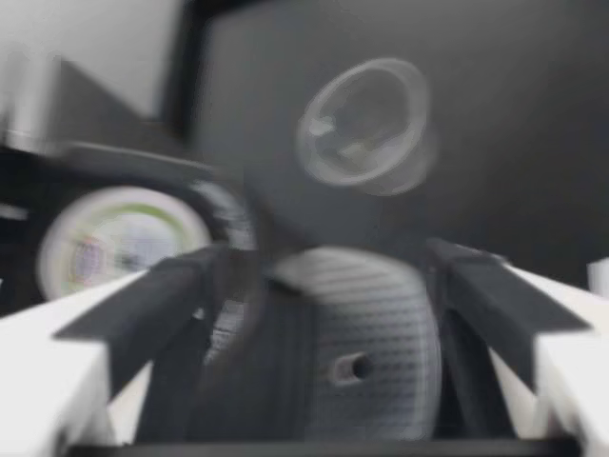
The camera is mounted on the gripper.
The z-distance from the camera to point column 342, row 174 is 474 millimetres.
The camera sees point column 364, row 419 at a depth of 405 millimetres.
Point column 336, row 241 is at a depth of 497 millimetres.
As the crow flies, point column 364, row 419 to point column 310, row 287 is 106 millimetres.
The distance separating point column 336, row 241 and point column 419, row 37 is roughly 190 millimetres.
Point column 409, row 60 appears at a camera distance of 518 millimetres.
